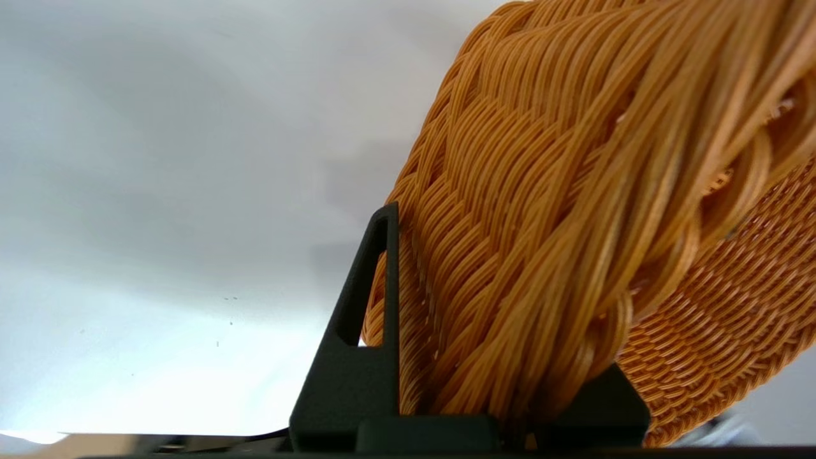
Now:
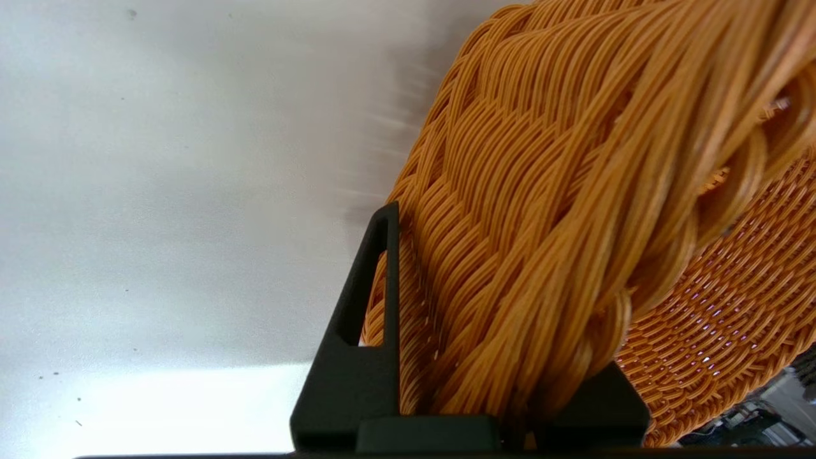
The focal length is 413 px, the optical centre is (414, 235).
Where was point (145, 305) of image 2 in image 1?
[302, 259]
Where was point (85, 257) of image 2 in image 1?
[295, 220]
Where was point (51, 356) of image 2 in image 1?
[237, 282]
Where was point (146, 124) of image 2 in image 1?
[364, 155]
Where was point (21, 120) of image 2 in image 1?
[317, 141]
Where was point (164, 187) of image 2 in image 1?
[352, 189]
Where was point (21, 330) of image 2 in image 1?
[237, 258]
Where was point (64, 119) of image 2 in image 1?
[333, 144]
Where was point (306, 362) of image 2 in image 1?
hidden
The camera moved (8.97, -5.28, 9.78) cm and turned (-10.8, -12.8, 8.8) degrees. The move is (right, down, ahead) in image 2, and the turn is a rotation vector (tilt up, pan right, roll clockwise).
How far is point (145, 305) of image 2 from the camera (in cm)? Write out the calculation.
Match in image 1: (302, 259)
Lens distortion: small
Without the rotation = (302, 259) rotated by (10.8, 12.8, -8.8) degrees = (395, 191)
Parallax in x = 395 - 145 = 250 px
Pixels from centre = 395 - 414 = -19 px
Depth = (focal length * move right - pixels from centre * move ahead) / parallax = (413 * 8.97 - (-19) * 9.78) / 250 = (3704.61 - (-185.82)) / 250 = 3890.43 / 250 = 15.6 cm
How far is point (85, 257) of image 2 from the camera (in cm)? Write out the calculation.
Match in image 1: (295, 220)
Lens distortion: small
Without the rotation = (295, 220) rotated by (10.8, 12.8, -8.8) degrees = (382, 154)
Parallax in x = 382 - 85 = 297 px
Pixels from centre = 382 - 414 = -32 px
Depth = (focal length * move right - pixels from centre * move ahead) / parallax = (413 * 8.97 - (-32) * 9.78) / 297 = (3704.61 - (-312.96)) / 297 = 4017.57 / 297 = 13.5 cm
